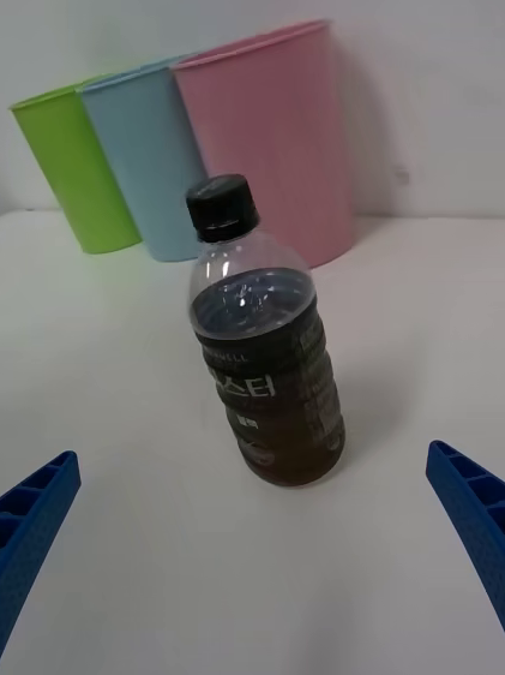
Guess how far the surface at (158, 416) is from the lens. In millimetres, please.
380 mm
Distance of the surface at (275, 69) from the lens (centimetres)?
40 cm
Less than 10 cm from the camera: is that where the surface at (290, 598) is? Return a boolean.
false
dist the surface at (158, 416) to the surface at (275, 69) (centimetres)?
31 cm
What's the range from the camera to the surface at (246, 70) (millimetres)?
398 mm
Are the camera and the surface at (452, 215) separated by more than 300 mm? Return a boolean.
true
